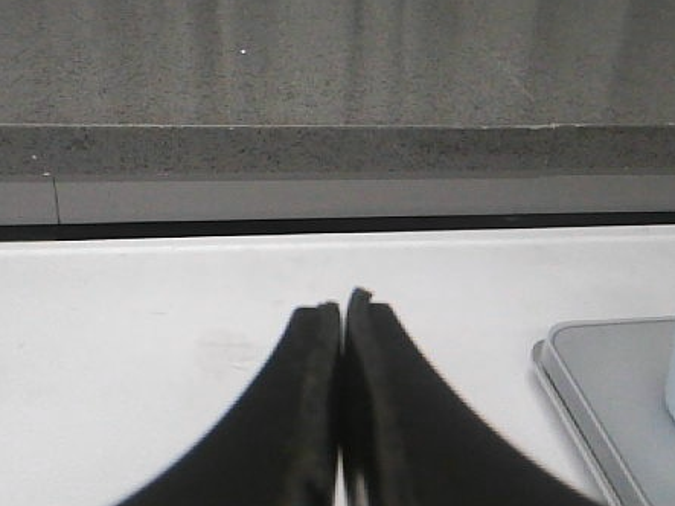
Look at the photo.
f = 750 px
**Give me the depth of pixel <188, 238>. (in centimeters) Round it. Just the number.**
58

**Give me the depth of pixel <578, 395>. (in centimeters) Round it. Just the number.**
42

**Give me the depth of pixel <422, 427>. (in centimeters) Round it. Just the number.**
8

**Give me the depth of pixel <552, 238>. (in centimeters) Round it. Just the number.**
61

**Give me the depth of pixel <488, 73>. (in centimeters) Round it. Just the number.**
65

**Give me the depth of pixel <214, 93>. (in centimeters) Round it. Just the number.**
57

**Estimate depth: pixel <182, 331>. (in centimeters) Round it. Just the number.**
49

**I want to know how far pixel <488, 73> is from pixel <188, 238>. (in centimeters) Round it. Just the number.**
30

